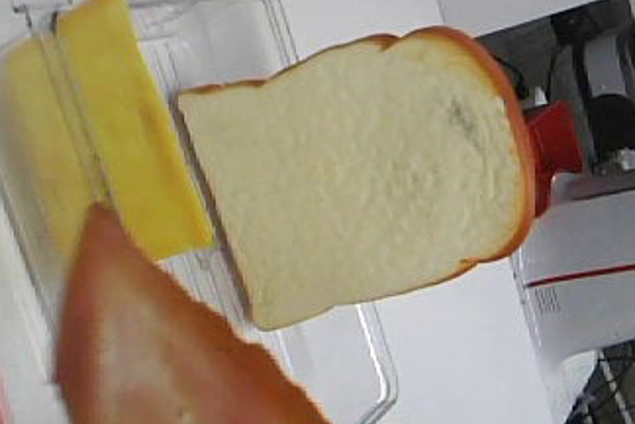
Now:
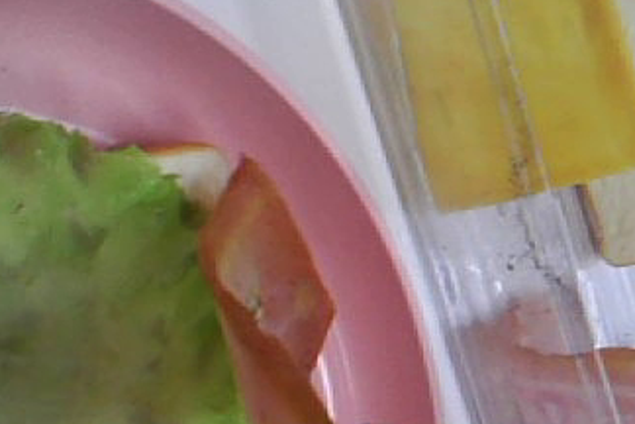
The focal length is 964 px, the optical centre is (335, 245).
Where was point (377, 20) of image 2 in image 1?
[3, 118]
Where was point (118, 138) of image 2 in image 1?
out of view
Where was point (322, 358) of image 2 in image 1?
out of view
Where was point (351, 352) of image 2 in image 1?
out of view
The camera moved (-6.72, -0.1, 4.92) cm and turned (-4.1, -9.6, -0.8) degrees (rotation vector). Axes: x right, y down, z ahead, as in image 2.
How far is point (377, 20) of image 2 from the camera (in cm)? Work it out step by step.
Match in image 1: (3, 118)
Lens distortion: small
Corrected for the turn = (3, 118) rotated by (4.1, 9.6, 0.8) degrees = (175, 50)
Disparity in x = 175 − 377 = -202 px
Pixels from centre = 175 − 335 = -160 px
Depth = (focal length × move right − pixels from centre × move ahead) ÷ disparity = (964 × (-6.72) − (-160) × 4.92) ÷ (-202) = (-6478.08 − (-787.2)) ÷ (-202) = -5690.88 ÷ (-202) = 28.2 cm
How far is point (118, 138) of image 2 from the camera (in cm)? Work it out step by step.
Match in image 1: out of view, so can't triangulate
Depth by eye ≈ 21.0 cm
